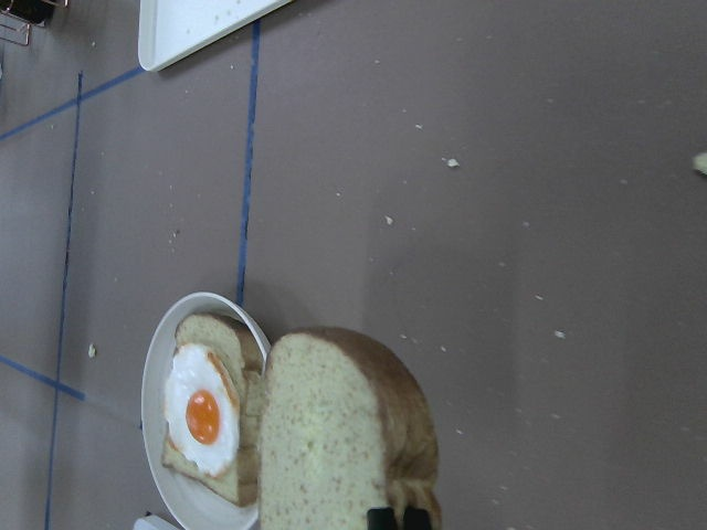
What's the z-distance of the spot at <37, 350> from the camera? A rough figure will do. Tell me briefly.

The spot at <37, 350> appears at a camera distance of 76 centimeters.

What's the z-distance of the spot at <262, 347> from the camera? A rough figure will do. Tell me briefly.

The spot at <262, 347> appears at a camera distance of 38 centimeters.

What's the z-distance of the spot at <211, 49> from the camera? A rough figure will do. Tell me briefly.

The spot at <211, 49> appears at a camera distance of 50 centimeters.

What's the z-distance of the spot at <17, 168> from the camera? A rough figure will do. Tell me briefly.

The spot at <17, 168> appears at a camera distance of 89 centimeters.

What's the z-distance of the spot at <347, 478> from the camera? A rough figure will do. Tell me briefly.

The spot at <347, 478> appears at a camera distance of 16 centimeters.

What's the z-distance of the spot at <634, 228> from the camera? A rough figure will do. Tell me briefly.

The spot at <634, 228> appears at a camera distance of 25 centimeters.

